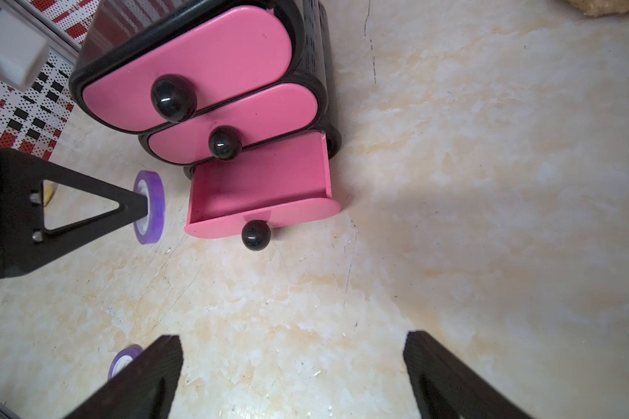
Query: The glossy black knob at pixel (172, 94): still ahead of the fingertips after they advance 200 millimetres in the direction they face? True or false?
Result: False
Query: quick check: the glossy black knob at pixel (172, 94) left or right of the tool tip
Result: Relative to the gripper, the glossy black knob at pixel (172, 94) is on the left.
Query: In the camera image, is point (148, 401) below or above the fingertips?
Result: In the camera image, point (148, 401) is below the fingertips.
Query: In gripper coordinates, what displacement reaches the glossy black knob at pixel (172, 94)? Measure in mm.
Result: In the tool frame, the offset from the fingertips to the glossy black knob at pixel (172, 94) is 85 millimetres left, 81 millimetres up and 127 millimetres forward.
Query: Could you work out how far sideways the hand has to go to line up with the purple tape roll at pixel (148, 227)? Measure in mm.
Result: Centering the tool tip on the purple tape roll at pixel (148, 227) calls for a sideways translation of 115 millimetres left.
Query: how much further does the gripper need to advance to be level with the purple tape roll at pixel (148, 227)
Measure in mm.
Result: The fingertips would draw level with the purple tape roll at pixel (148, 227) after a forward move of 107 millimetres.
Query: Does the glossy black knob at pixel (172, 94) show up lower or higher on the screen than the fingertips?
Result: In the photo, the glossy black knob at pixel (172, 94) appears higher than the fingertips.
